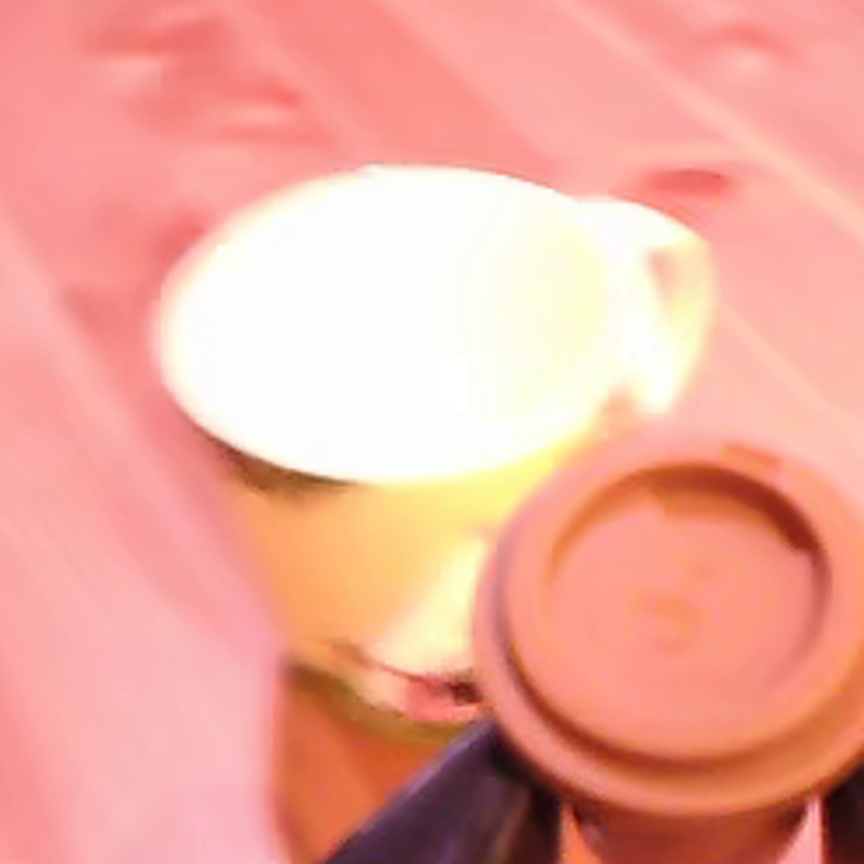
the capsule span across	2.7 cm
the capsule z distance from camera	9.8 cm
